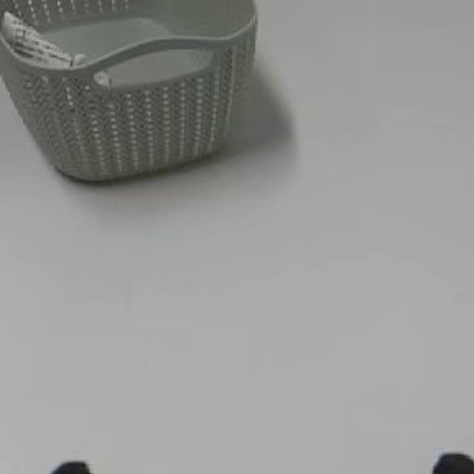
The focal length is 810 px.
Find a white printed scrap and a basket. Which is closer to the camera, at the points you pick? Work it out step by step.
White printed scrap: at (27, 40), depth ≈ 51.9 cm
Basket: at (150, 102), depth ≈ 44.8 cm
Compare the depths: 44.8 < 51.9
Closer: basket
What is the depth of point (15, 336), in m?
0.42
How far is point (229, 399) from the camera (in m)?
0.40
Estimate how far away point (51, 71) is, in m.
0.42
